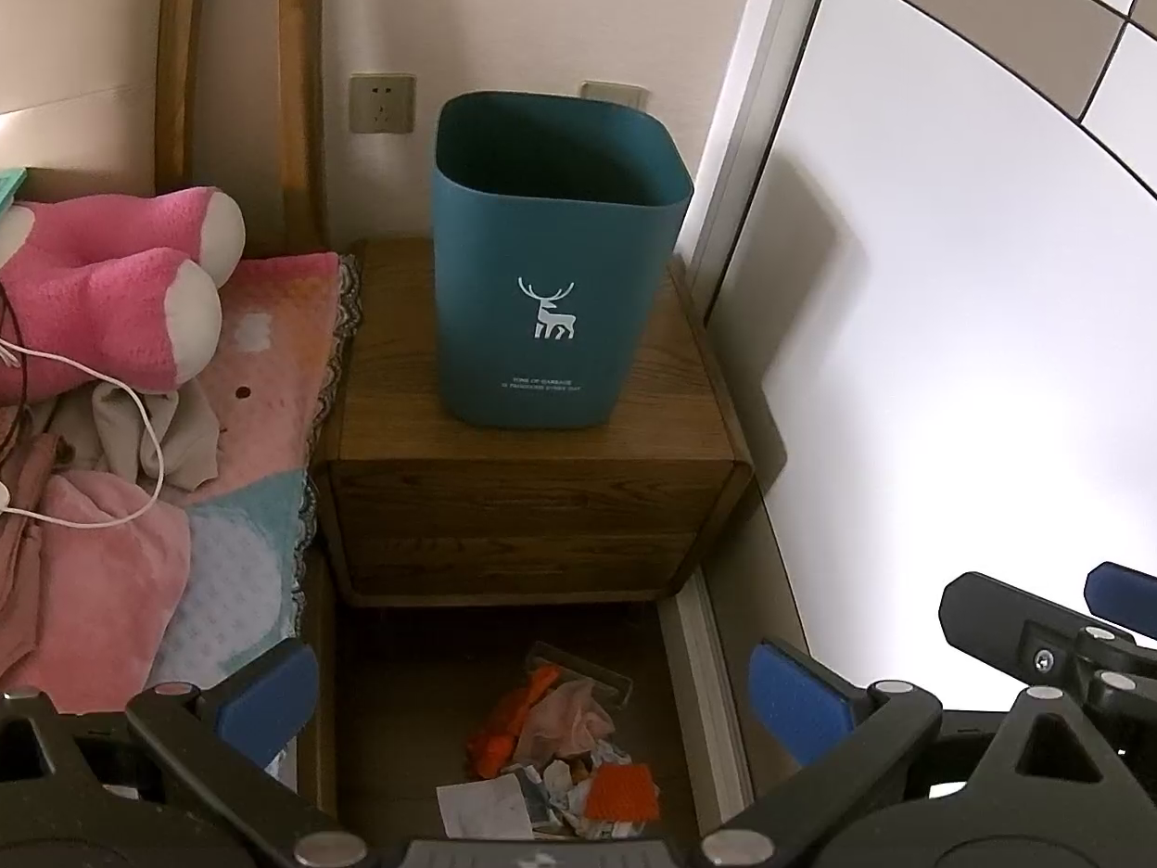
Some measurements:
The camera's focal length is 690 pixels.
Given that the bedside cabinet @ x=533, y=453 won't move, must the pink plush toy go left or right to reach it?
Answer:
right
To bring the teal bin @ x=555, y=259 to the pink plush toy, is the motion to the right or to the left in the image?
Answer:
left
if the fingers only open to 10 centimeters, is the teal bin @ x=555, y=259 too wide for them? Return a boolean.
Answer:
true
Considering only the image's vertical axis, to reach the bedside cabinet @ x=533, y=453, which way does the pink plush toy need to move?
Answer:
down
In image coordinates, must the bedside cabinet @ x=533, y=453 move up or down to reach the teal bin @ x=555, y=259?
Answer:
up
